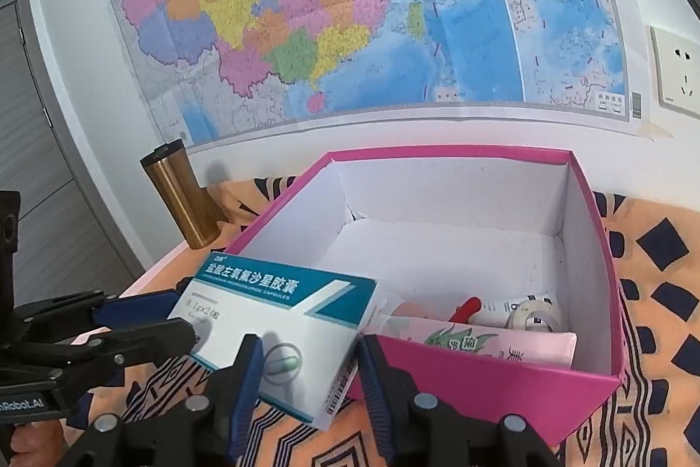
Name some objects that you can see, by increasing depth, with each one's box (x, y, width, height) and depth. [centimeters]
1. red plastic object: [449, 297, 33, 27], 19.1 cm
2. pink storage box: [227, 145, 396, 300], 35.1 cm
3. brown tumbler: [141, 140, 80, 109], 45.9 cm

